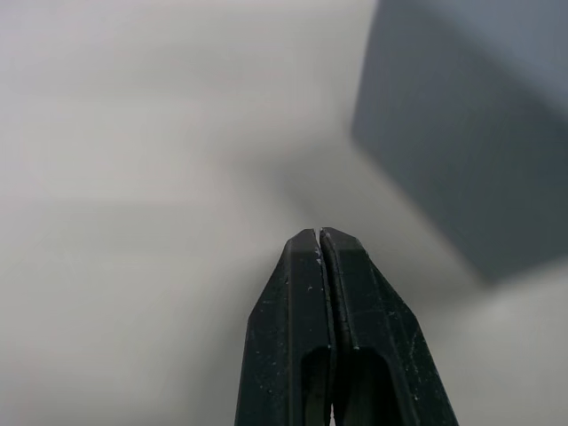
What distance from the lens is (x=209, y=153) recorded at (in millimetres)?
113

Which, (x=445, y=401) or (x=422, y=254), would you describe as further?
(x=422, y=254)

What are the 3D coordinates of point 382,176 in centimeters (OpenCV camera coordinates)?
(3.0, -1.1, 10.8)

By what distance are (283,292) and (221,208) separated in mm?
45

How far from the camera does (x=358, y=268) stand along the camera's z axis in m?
0.071

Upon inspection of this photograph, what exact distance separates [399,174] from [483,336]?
49mm

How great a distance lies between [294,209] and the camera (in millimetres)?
104

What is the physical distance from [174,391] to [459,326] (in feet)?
0.236

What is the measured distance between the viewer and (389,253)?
0.099m

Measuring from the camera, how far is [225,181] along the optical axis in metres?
0.109

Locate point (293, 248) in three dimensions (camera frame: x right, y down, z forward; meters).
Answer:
(0.002, 0.008, 0.078)

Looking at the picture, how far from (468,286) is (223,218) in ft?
0.232

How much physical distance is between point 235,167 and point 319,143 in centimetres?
2.8

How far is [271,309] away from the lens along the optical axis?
64mm

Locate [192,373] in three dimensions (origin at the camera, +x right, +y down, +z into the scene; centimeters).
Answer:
(-2.2, 3.9, 8.3)

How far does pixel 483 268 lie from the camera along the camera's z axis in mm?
95

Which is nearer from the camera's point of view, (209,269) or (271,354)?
(271,354)

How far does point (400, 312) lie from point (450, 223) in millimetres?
46

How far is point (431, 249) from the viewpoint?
9.9 centimetres

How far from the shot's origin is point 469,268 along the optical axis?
0.096 metres
